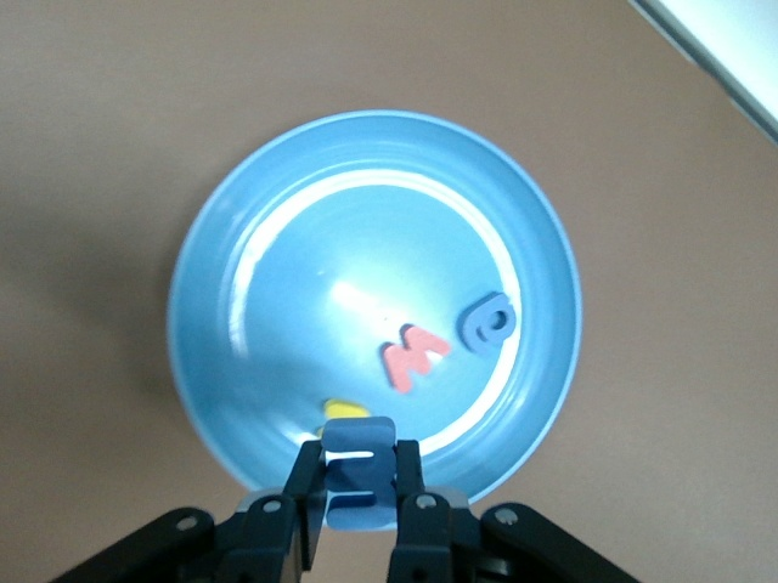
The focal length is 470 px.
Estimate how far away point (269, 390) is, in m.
0.227
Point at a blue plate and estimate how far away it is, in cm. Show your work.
Pixel: (377, 267)
Endpoints: (172, 292), (580, 312)
Apparent size = √((580 − 172)² + (312 − 292)²) = 408 px
Physical size ≈ 19.5 cm
Distance = focal length × physical size ÷ apparent size = 470 × 19.5 ÷ 408 = 22.5 cm
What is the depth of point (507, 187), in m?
0.239
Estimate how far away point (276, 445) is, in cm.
22.4
